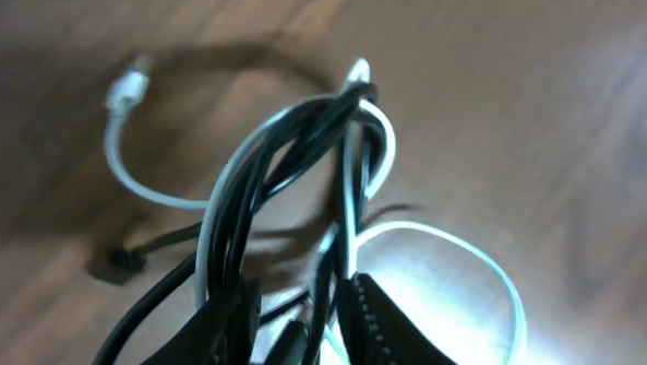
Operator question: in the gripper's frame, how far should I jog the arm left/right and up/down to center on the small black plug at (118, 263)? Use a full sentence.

The sideways and vertical offset from the gripper's axis to the small black plug at (118, 263) is 8.1 cm left and 3.6 cm down.

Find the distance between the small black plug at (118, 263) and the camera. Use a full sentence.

The small black plug at (118, 263) sits 15.9 cm from the camera.

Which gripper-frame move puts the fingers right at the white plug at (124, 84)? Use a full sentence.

Reaching the white plug at (124, 84) means the fingers travel 7.9 cm left, 3.6 cm up and 9.0 cm forward.

